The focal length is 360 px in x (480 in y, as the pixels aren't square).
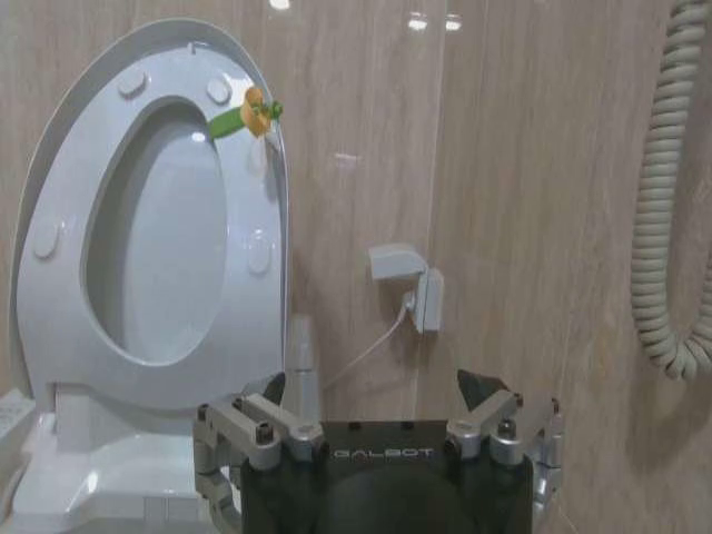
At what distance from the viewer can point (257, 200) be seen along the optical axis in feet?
1.700

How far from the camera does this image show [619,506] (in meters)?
0.275

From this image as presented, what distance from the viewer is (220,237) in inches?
22.26

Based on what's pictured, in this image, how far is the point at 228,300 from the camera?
48.5 centimetres

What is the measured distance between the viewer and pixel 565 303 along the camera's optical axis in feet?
1.166

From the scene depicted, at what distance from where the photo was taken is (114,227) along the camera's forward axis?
55.1 cm

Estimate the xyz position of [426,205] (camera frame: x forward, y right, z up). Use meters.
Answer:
(0.820, 0.152, 0.124)

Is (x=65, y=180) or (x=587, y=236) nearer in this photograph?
(x=587, y=236)

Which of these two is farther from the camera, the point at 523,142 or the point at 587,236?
the point at 523,142

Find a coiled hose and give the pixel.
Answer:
(668, 213)

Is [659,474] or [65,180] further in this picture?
[65,180]

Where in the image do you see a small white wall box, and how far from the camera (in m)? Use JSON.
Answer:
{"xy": [432, 302], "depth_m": 0.735}

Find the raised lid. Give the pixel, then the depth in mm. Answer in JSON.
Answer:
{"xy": [106, 67], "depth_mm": 567}

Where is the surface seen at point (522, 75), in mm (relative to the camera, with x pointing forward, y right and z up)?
(472, 214, 201)

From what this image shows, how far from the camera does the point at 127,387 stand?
0.498 meters

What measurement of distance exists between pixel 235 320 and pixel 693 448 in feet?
1.495

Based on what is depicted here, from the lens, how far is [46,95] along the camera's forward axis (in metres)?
0.792

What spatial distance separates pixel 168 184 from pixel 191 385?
0.806 ft

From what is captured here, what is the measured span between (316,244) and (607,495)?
0.649 meters

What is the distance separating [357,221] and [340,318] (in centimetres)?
17.2
